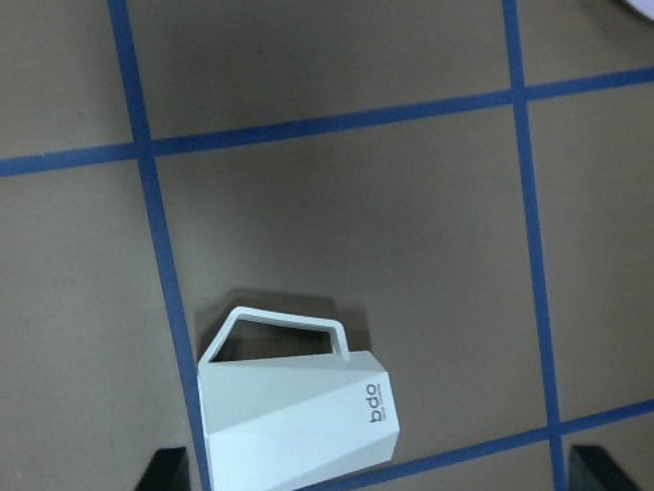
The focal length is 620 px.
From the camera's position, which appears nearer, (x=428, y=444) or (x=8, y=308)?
(x=8, y=308)

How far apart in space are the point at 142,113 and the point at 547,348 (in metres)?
0.31

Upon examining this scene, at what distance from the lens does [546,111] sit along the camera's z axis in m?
0.41

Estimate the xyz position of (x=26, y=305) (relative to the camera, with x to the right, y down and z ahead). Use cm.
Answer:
(-17.5, 3.5, 36.4)

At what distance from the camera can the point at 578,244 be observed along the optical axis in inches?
16.79

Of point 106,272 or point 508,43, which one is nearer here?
point 106,272

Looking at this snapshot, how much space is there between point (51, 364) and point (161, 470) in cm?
27.1

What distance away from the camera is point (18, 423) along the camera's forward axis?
37.3 cm

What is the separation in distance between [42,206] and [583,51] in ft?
1.16

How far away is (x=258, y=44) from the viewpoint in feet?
1.20

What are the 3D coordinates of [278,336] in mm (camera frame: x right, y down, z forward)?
(-31, 58, 395)

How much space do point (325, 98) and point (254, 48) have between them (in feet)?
0.17

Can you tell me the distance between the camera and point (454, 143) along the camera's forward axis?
399 millimetres

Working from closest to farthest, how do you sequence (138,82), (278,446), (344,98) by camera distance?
1. (278,446)
2. (138,82)
3. (344,98)

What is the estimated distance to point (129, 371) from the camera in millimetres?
381

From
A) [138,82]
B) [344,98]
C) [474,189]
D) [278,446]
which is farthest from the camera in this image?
[474,189]

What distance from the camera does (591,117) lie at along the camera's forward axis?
0.41 metres

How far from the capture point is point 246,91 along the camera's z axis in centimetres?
36.9

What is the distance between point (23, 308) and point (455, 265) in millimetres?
268

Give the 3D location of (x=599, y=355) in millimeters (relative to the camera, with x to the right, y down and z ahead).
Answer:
(196, 79, 443)

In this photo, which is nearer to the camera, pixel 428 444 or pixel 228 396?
pixel 228 396

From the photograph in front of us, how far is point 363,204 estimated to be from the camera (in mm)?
393

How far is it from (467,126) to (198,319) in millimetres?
210
